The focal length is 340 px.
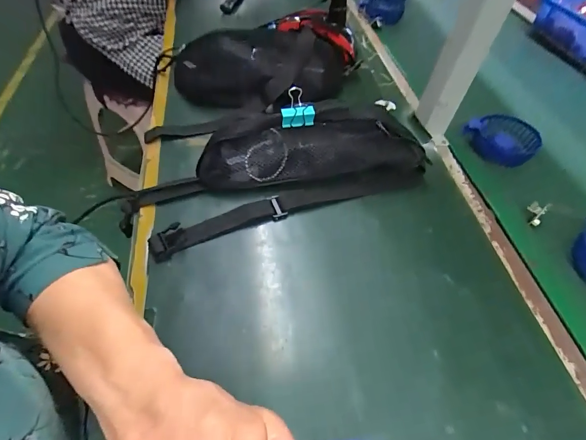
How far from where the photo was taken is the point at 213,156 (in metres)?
0.43

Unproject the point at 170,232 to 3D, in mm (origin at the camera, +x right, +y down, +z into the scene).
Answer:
(-140, 14, 391)

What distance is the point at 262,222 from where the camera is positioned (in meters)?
0.42

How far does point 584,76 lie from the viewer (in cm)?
76.6

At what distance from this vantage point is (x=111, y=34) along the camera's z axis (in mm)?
804

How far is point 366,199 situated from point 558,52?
0.70 meters

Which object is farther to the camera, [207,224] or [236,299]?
[207,224]

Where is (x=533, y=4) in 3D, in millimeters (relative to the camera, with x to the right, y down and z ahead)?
(528, -474, 756)

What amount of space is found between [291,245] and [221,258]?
8.3cm

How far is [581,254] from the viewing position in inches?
15.63

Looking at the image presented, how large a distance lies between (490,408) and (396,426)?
0.09 metres

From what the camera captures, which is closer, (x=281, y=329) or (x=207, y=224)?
(x=281, y=329)

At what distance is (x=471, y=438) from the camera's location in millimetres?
295

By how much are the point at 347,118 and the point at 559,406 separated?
0.36 m

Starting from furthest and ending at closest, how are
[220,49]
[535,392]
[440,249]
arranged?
1. [220,49]
2. [440,249]
3. [535,392]

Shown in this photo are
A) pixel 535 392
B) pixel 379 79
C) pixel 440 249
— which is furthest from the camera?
pixel 379 79

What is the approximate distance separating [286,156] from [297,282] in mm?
159

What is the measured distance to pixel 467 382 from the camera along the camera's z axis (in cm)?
31.8

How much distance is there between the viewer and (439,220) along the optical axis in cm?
42.2

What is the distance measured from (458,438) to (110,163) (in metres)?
1.28

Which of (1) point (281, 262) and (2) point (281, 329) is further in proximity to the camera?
(1) point (281, 262)

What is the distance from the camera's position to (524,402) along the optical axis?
0.31 metres

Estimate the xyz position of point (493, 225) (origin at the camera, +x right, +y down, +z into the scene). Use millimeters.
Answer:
(250, 7, 435)
